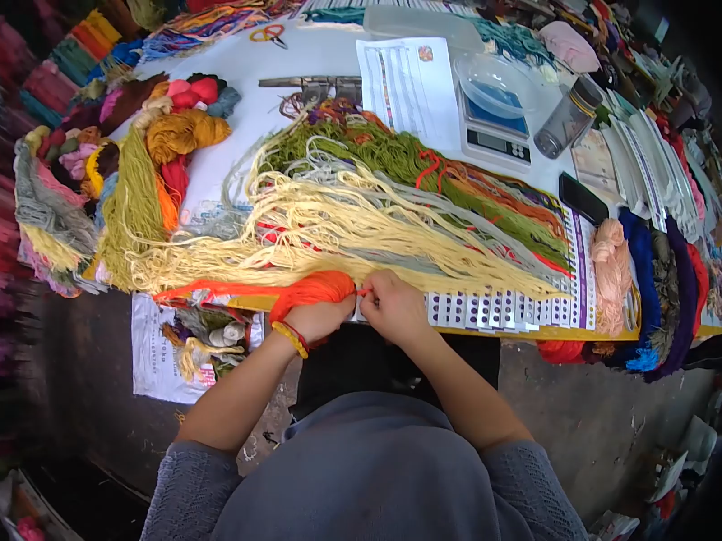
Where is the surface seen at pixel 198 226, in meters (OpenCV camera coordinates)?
(-0.294, -0.084, 0.441)

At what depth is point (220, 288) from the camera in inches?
16.00

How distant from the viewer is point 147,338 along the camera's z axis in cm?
96.3

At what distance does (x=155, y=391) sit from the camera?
91.0 cm

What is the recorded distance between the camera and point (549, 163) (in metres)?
0.475

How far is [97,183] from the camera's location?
409 mm

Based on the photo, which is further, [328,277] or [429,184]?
[429,184]

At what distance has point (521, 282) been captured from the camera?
0.409 m

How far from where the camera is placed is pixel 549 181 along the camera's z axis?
0.474 meters

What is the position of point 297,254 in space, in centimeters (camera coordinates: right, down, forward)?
(-9.5, -2.4, 40.8)

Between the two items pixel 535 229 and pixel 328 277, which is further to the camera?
pixel 535 229

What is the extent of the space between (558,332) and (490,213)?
24.6 centimetres

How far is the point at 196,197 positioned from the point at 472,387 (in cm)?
55.9

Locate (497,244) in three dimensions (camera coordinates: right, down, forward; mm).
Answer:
(218, -42, 405)

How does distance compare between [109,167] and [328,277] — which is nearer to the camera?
[328,277]

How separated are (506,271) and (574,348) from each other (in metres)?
0.532

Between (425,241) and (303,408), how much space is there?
1.180 ft

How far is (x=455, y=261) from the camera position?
1.329ft

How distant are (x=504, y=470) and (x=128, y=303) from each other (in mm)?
1518

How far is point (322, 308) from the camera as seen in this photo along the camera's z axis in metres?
0.333

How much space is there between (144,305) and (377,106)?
4.139 ft
